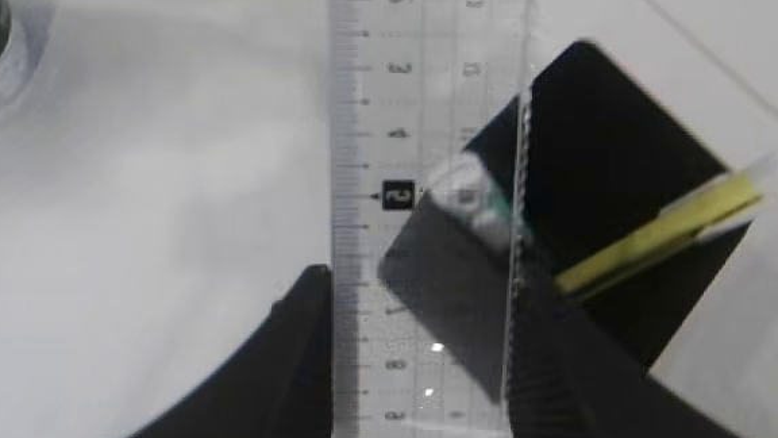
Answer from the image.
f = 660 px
Find the distance between the yellow knife located at (659, 238) and the camera. Answer in a sentence. Along the camera's viewing axis, the yellow knife located at (659, 238) is 20.6 centimeters out.
Does the yellow knife located at (659, 238) lie on the left-hand or right-hand side of the gripper? Answer in a sentence. Relative to my fingers, the yellow knife located at (659, 238) is on my right.
